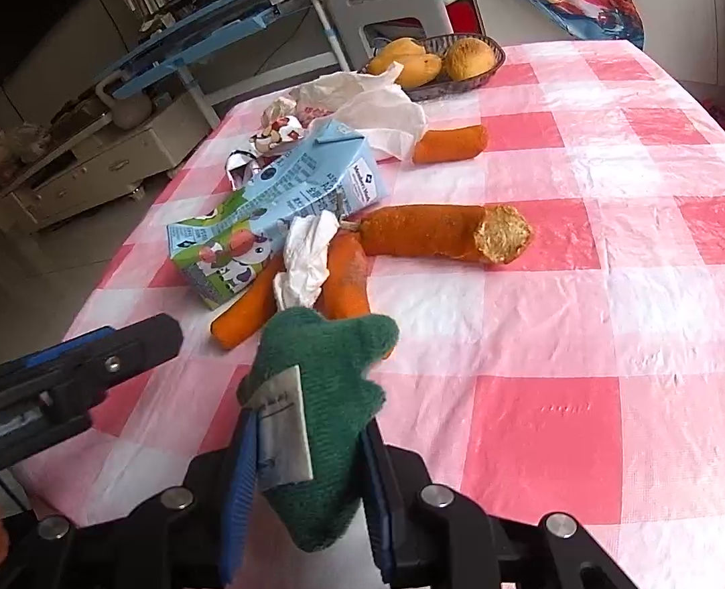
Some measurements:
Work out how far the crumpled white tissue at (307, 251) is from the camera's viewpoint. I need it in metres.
0.178 m

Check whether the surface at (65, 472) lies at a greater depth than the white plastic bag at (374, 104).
no

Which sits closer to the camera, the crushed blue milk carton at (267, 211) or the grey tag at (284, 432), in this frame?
the grey tag

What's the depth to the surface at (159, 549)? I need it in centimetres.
5.5 cm

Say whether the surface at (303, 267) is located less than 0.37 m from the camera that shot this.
yes

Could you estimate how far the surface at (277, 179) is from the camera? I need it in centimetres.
23.0 cm

